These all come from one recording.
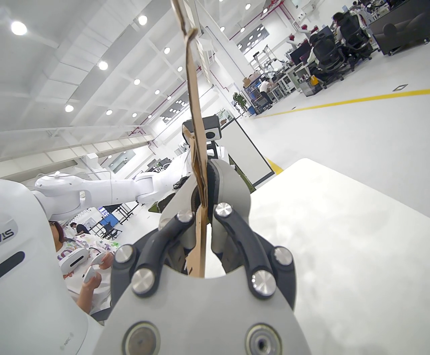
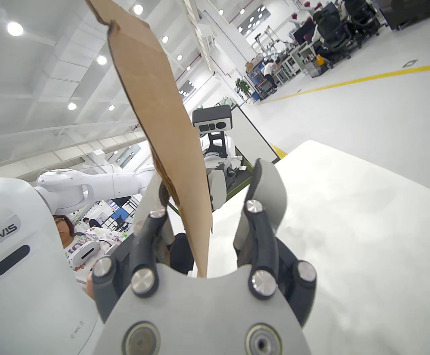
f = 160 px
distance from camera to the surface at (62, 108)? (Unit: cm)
about 439 centimeters

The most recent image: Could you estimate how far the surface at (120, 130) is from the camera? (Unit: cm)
about 682 centimeters

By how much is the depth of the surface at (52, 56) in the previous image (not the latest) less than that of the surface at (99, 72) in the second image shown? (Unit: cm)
114 centimeters

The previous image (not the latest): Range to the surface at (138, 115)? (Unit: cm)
about 698 centimeters

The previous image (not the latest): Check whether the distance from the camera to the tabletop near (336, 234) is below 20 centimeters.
nope

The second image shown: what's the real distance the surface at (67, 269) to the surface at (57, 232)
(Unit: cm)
about 10 centimeters

